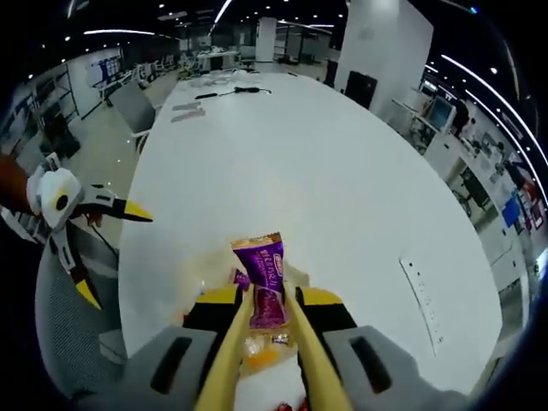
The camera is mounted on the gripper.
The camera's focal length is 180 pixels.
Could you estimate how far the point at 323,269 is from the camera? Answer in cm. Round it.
30 centimetres.

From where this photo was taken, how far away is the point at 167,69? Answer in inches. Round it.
167 inches.

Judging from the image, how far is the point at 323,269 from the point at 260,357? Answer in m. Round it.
0.19 metres.

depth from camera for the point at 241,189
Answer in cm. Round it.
40 centimetres.

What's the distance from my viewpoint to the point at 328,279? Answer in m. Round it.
0.29 metres.

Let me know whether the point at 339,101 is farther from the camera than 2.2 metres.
Nope.

